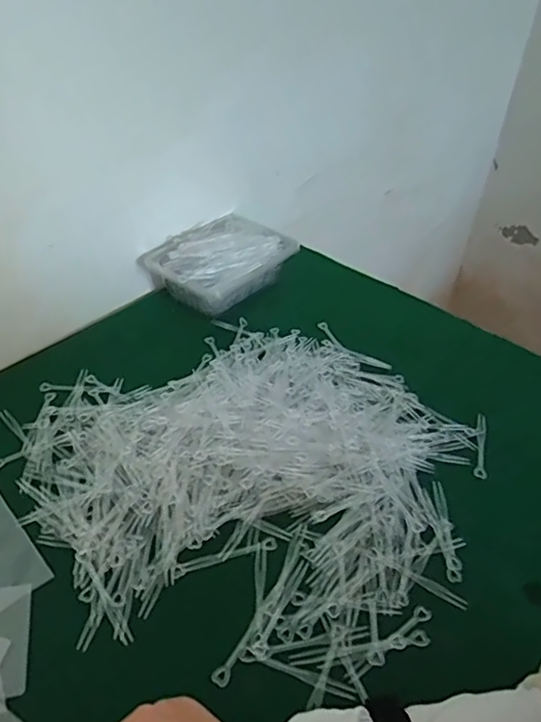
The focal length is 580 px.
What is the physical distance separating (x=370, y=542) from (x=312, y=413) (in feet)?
0.462

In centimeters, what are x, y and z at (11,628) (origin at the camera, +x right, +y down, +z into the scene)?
(-19.4, 20.1, 43.5)

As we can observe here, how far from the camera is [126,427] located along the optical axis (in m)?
0.571

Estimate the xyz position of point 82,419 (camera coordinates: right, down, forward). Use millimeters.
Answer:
(-190, 59, 584)

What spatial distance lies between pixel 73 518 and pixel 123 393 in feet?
0.514

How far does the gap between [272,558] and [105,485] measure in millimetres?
165

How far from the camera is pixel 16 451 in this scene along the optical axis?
0.559m

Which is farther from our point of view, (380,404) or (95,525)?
(380,404)

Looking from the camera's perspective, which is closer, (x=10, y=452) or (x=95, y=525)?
(x=95, y=525)

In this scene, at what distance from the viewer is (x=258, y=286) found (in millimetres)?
754

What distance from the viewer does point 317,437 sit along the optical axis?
1.829ft

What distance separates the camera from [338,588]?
46.3cm

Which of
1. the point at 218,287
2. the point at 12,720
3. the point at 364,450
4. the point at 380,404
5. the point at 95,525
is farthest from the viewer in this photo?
the point at 218,287

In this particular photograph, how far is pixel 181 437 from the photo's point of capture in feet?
1.828

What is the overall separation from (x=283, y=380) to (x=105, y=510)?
225 mm

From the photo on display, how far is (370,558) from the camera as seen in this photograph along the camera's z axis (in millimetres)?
485

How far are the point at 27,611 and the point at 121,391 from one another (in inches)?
9.54

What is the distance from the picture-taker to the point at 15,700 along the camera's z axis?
0.401 m

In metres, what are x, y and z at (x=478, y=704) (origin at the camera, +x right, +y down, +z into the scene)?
(0.130, 0.215, 0.362)

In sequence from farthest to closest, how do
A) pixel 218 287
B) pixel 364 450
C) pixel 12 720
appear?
pixel 218 287 → pixel 364 450 → pixel 12 720

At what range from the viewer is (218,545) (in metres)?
0.491

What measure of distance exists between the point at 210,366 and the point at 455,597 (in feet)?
1.100
